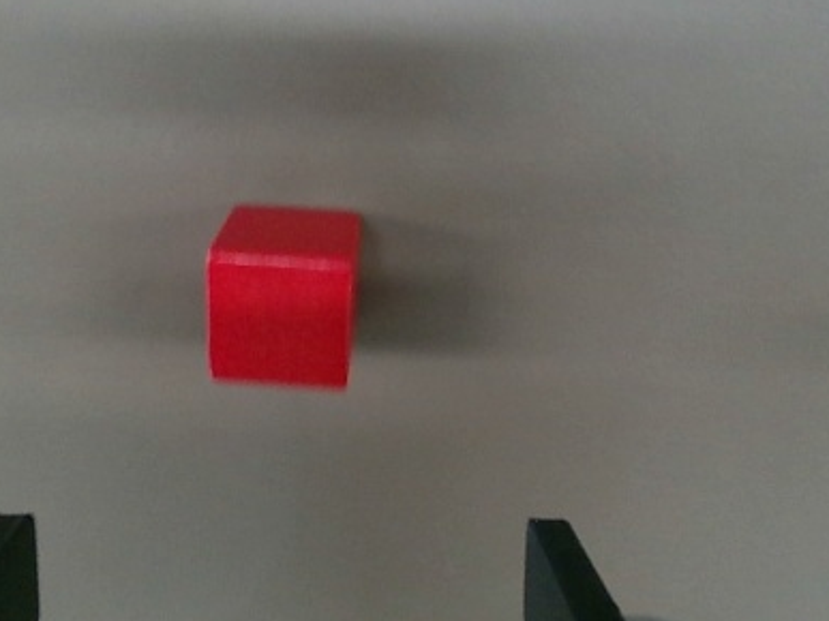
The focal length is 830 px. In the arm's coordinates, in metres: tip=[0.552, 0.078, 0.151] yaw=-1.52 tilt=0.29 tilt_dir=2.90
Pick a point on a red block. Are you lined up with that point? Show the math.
Red block: pixel (283, 296)
Going straight down, the gripper lands at: (332, 295)
Gap right in the picture ~ -0.015 m
Gap up in the picture ~ -0.001 m
Picture right, in the arm's axes = (cos(yaw), sin(yaw)) = (cos(-1.52), sin(-1.52)) = (0.051, -0.999)
Picture up, in the arm's axes = (-sin(yaw), cos(yaw)) = (0.999, 0.051)
Move = gap right * picture right + gap up * picture up = -0.015 * (0.051, -0.999) + (-0.001) * (0.999, 0.051) = (-0.002, 0.015) m
Target = tip + move = (0.552, 0.078) + (-0.002, 0.015) = (0.550, 0.093) m
Distance to move = sqrt((-0.002)**2 + 0.015**2) = 0.015 m
Lined up (within 0.02 m)? 0.015 < 0.02, so yes
